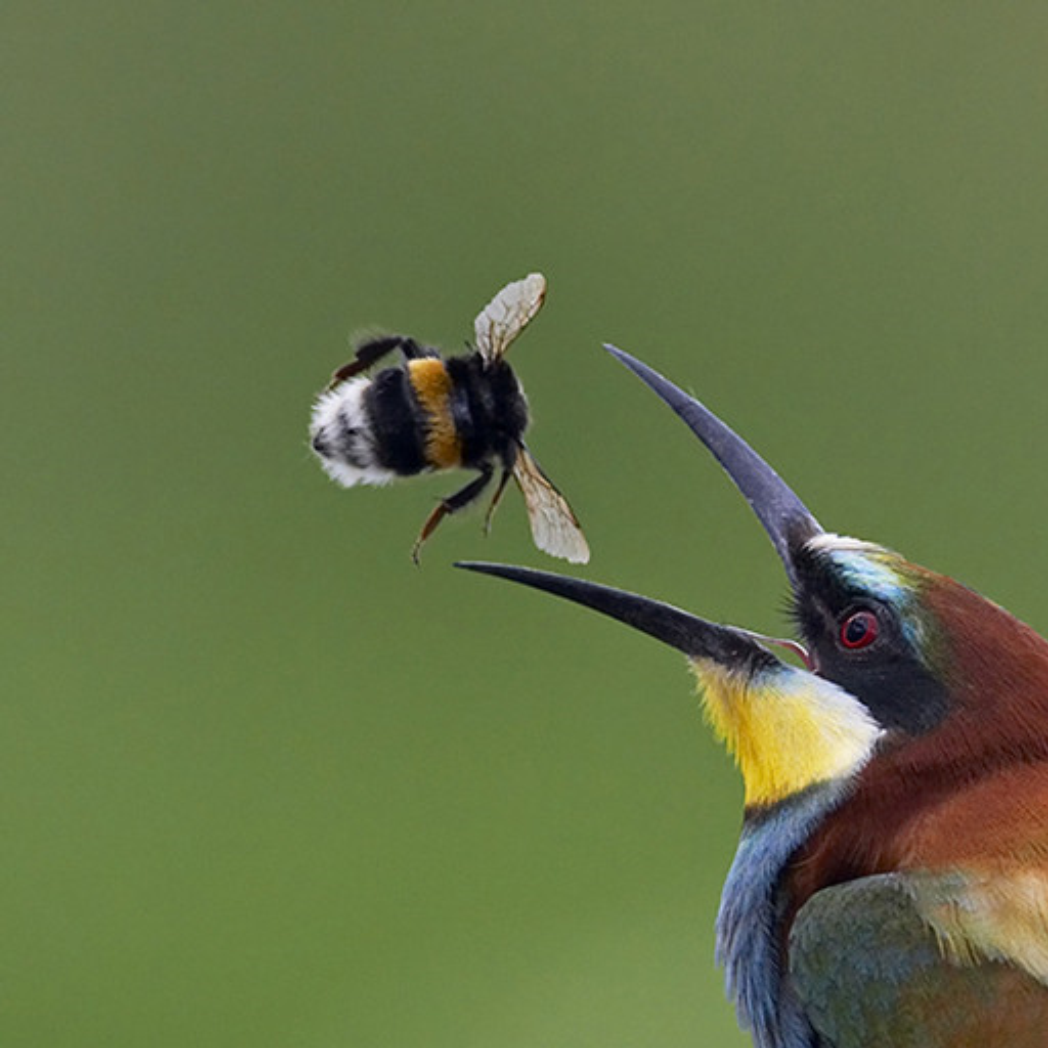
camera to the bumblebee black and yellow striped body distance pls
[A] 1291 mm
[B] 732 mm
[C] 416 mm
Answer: [C] 416 mm
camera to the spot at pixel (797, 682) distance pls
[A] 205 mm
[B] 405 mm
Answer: [B] 405 mm
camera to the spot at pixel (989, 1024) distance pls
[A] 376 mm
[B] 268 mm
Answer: [A] 376 mm
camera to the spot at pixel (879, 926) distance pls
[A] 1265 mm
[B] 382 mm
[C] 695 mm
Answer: [B] 382 mm
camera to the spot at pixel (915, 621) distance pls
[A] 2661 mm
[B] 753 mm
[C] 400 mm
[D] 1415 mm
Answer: [C] 400 mm
